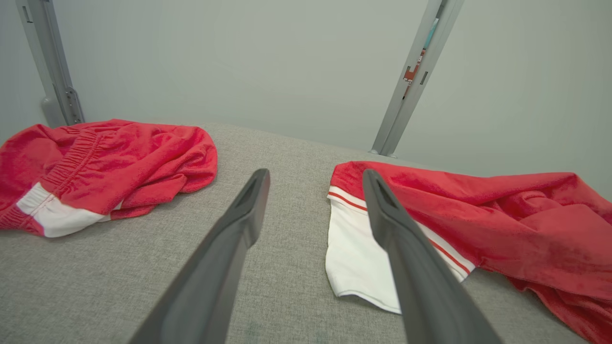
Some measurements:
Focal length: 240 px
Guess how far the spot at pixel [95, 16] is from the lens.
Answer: 58.8cm.
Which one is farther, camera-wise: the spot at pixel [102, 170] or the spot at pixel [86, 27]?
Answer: The spot at pixel [86, 27].
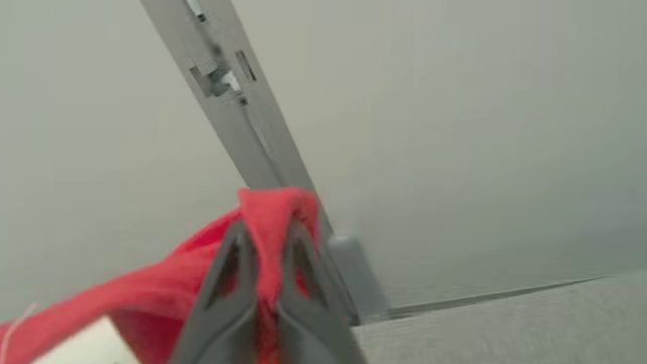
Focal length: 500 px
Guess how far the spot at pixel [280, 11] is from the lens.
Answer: 46.3cm.
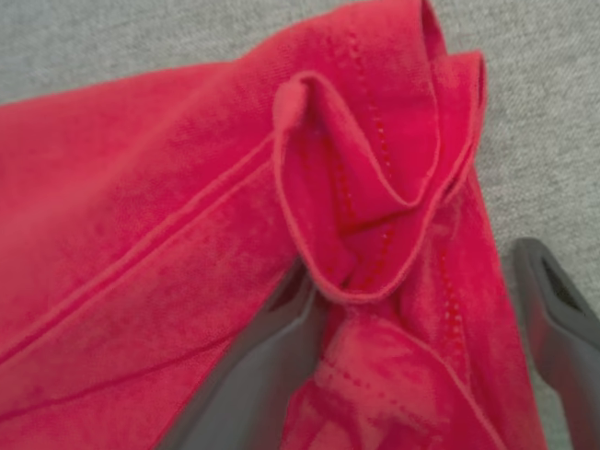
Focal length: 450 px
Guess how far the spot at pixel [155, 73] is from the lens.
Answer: 11.8cm.
